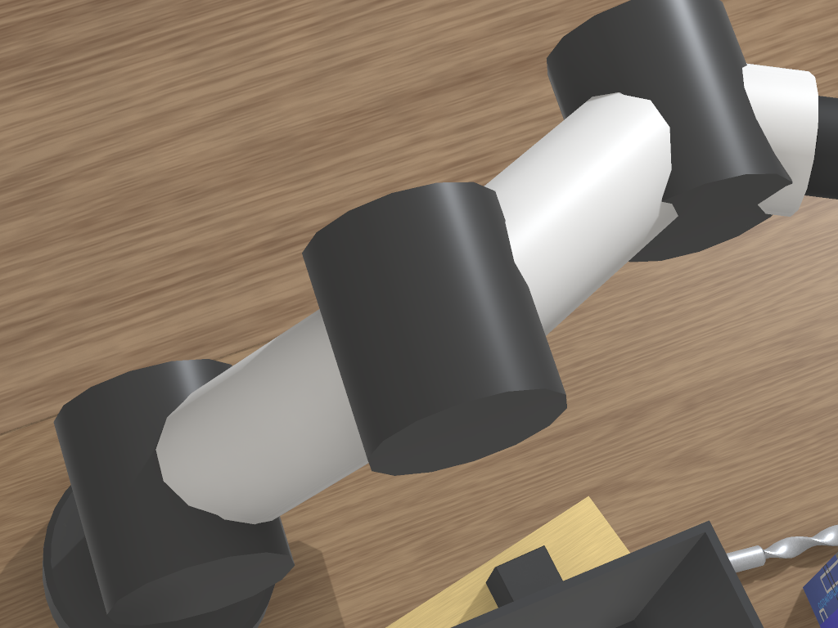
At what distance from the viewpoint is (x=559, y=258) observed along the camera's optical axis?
126.1 cm

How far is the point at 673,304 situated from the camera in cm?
160.6

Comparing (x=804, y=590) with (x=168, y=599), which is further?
(x=804, y=590)

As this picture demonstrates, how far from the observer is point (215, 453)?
1.29m

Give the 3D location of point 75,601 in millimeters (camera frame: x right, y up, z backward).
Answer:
(-187, -157, -1445)

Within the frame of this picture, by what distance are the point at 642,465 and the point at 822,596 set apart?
130 millimetres

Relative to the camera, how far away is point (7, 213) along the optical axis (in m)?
2.46

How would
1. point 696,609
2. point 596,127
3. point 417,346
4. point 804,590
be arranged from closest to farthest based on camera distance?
point 417,346, point 596,127, point 696,609, point 804,590

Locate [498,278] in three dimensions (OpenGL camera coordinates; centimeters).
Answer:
(3.7, 1.6, -122.4)

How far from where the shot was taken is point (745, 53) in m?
2.64

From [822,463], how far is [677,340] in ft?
0.37

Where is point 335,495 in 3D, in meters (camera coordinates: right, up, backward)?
(-0.048, -0.105, -1.528)

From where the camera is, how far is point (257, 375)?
1.28m

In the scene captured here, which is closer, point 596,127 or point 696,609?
point 596,127

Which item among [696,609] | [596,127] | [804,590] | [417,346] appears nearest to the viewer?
[417,346]

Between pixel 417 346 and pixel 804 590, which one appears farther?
pixel 804 590

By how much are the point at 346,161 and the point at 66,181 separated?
0.27 meters

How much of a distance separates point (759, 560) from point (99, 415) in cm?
42.3

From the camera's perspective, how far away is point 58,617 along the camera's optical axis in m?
1.46

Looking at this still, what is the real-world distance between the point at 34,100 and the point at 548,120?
0.49 meters

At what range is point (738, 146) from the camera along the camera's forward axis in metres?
1.32

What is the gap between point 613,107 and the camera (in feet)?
4.35

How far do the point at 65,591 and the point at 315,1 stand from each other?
1234 mm
